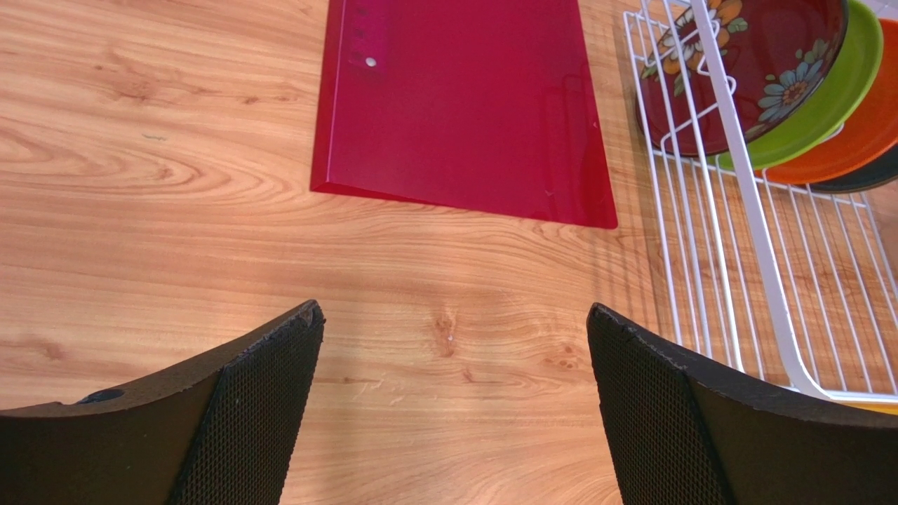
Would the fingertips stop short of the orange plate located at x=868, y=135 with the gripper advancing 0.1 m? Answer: yes
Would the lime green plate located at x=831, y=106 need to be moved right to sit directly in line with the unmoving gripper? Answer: no
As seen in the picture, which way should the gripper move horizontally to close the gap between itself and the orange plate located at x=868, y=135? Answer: right
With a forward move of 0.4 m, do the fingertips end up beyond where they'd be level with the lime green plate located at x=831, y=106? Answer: yes
